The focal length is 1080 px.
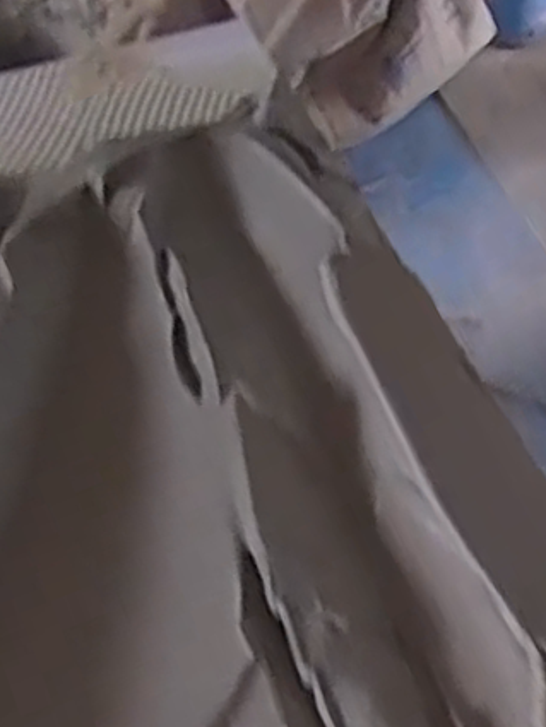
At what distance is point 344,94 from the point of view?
1.28m

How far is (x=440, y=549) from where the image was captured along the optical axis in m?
0.57

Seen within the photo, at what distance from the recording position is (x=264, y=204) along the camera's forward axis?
731 millimetres

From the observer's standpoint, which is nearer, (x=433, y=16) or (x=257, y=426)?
(x=257, y=426)

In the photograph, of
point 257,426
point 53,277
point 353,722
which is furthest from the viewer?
point 53,277

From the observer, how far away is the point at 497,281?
3.924ft

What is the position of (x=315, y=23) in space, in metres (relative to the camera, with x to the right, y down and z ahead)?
(0.046, -0.379, 1.177)

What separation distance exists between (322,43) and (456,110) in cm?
22.1

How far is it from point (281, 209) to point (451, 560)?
0.906ft

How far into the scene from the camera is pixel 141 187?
2.432 ft

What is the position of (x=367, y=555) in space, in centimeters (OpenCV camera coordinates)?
(4.9, 9.8, 57.0)

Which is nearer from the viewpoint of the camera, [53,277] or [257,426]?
[257,426]

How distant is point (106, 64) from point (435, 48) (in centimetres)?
55.4

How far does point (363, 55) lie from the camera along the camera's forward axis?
1.29 metres

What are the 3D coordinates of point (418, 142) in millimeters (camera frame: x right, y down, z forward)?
(179, -272, 1307)

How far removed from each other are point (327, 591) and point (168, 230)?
270 mm

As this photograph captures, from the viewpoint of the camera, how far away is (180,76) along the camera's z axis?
2.812ft

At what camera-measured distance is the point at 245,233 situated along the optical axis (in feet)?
2.35

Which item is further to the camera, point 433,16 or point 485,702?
point 433,16

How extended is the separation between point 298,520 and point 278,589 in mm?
40

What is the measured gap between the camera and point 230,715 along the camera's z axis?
0.53 meters

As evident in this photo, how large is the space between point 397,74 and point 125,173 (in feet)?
2.08

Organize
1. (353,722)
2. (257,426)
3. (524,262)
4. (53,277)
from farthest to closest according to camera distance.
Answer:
(524,262)
(53,277)
(257,426)
(353,722)
